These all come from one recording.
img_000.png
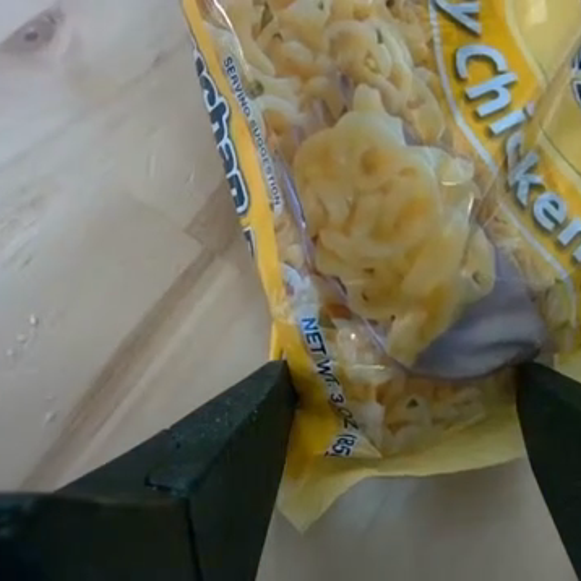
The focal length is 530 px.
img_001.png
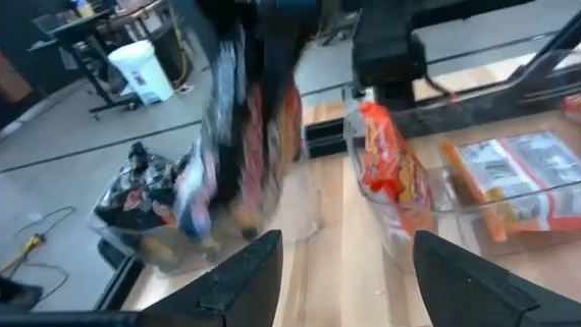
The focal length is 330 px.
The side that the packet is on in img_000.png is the right.
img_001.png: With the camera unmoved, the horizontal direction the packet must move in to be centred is left.
